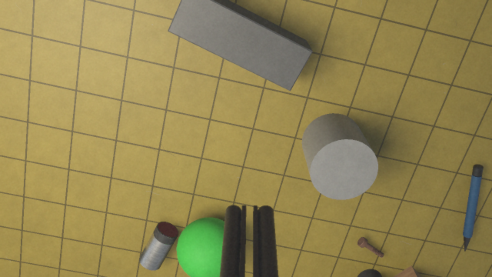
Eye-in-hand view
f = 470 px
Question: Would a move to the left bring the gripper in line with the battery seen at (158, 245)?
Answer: yes

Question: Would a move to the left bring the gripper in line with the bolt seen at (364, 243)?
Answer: no

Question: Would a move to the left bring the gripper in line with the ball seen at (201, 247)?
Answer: yes

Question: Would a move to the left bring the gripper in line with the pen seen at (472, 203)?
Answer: no

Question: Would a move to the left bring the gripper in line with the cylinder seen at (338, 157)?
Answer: no

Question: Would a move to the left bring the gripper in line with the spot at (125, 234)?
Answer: yes

